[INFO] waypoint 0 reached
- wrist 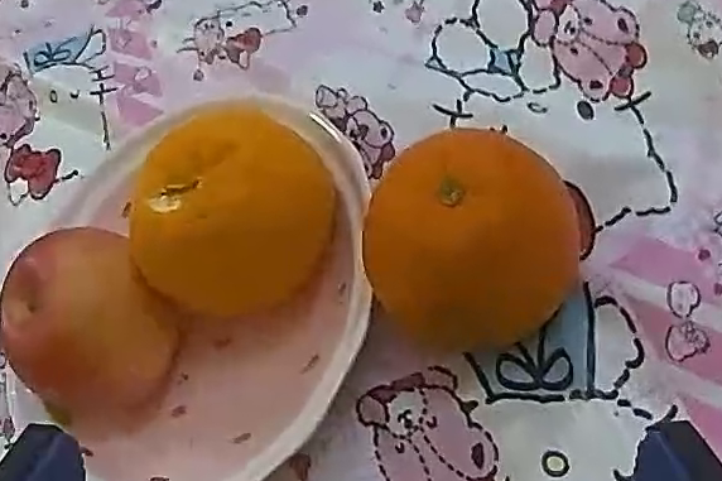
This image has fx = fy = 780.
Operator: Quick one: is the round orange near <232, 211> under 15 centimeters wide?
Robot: Yep
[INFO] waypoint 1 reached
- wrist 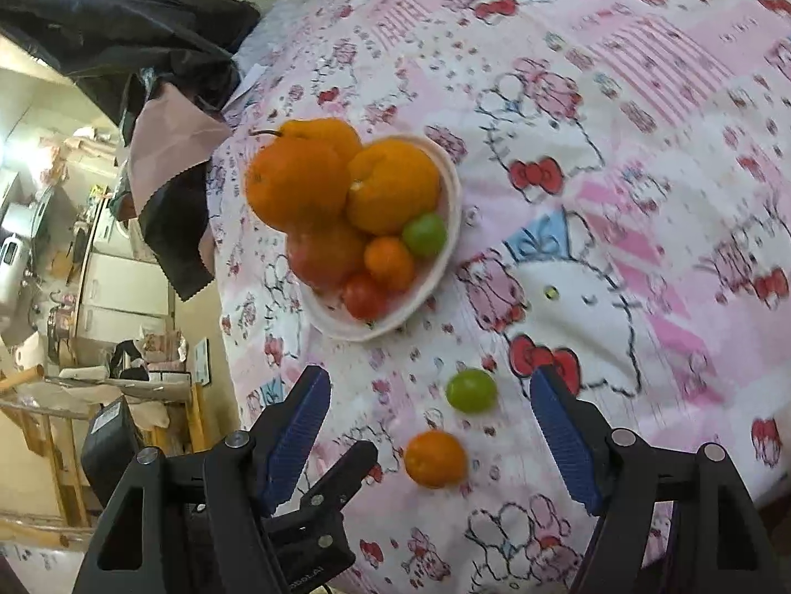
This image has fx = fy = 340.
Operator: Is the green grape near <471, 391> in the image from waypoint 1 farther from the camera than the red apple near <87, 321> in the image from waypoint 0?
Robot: Nope
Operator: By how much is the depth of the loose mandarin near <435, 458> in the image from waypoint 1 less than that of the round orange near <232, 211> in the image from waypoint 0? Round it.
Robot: 7 centimeters
